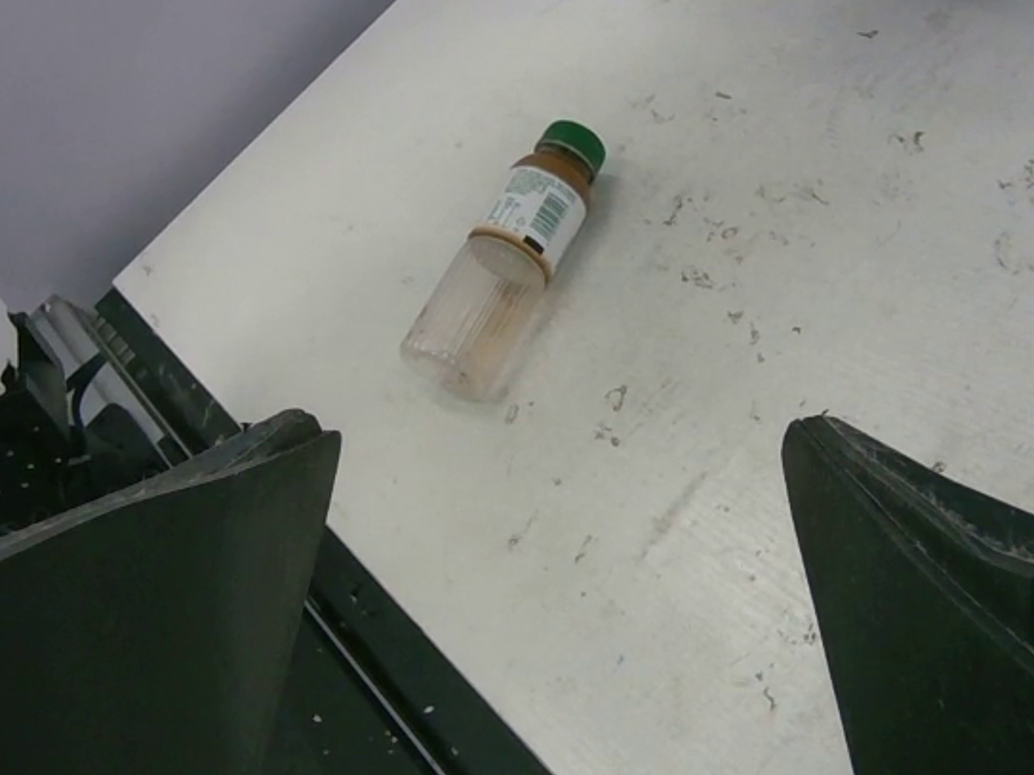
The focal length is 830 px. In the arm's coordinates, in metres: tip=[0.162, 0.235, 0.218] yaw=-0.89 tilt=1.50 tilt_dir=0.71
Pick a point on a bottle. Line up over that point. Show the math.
Bottle: pixel (463, 341)
Spot straight below the gripper: (797, 685)
Gap right in the image: about -0.147 m
Gap up in the image: about 0.184 m
Image right, in the arm's axes = (cos(yaw), sin(yaw)) = (cos(-0.89), sin(-0.89)) = (0.629, -0.777)
Image up, in the arm's axes = (-sin(yaw), cos(yaw)) = (0.777, 0.629)
Move = gap right * image right + gap up * image up = -0.147 * (0.629, -0.777) + 0.184 * (0.777, 0.629) = (0.051, 0.230) m
Goal = tip + move = (0.162, 0.235) + (0.051, 0.230) = (0.213, 0.465) m
Distance to move = sqrt(0.051^2 + 0.230^2) = 0.236 m
Lined up already (within 0.02 m)? 0.236 >= 0.02, so no
